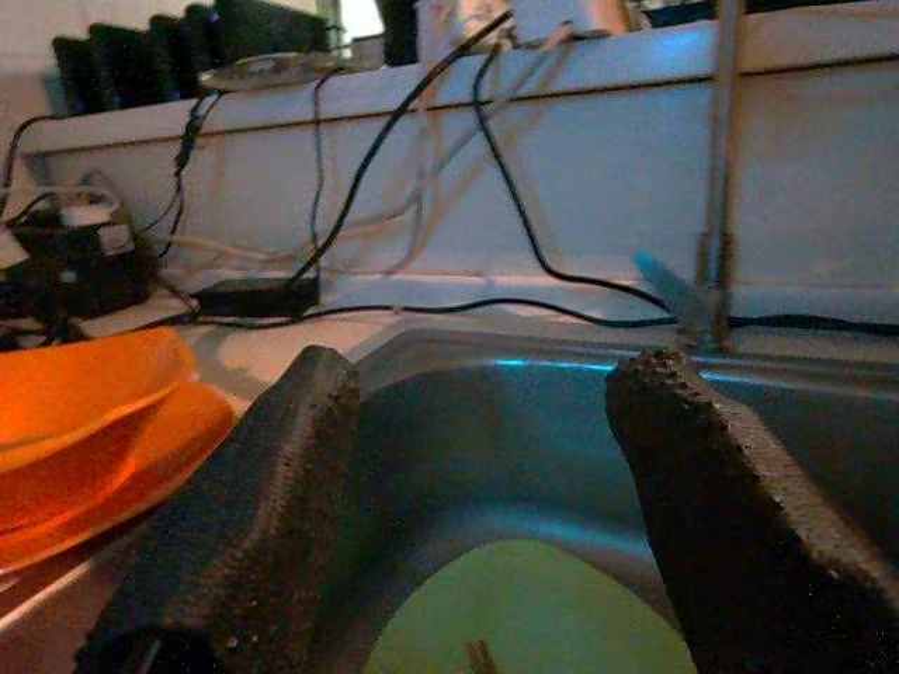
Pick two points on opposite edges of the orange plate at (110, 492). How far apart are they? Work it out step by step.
True size ≈ 13.9 cm
Edge pixels: (20, 568), (222, 400)
Size in the image = √((222 − 20)² + (568 − 400)²) = 263 px
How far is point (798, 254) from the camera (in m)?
0.444
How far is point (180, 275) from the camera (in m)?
0.725
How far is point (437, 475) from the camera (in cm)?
46.9
